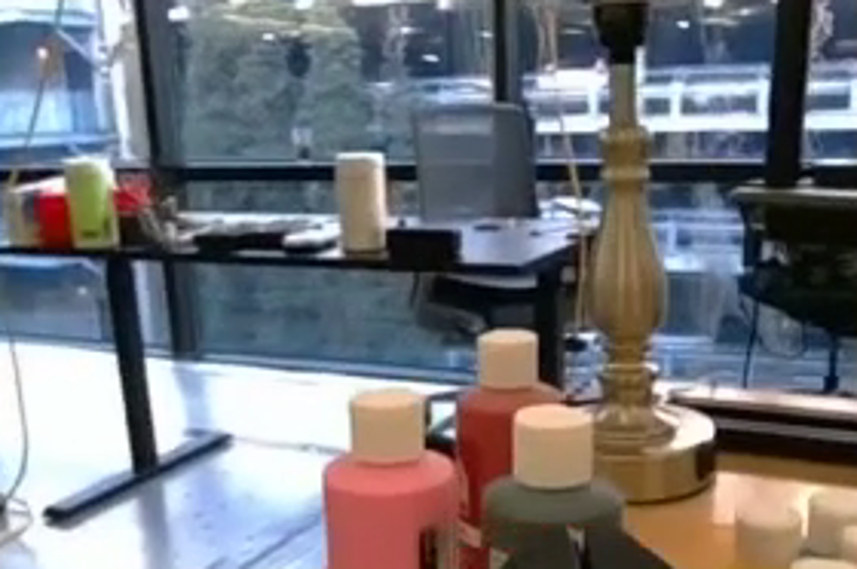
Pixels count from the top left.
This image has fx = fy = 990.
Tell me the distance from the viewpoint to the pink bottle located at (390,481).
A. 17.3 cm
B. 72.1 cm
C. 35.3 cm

C

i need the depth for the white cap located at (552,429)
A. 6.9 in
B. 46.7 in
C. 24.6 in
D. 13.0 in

D

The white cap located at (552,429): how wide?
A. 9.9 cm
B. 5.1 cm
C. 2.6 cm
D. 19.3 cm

C

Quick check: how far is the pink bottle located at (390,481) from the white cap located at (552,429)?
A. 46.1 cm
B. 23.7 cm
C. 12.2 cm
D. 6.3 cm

D

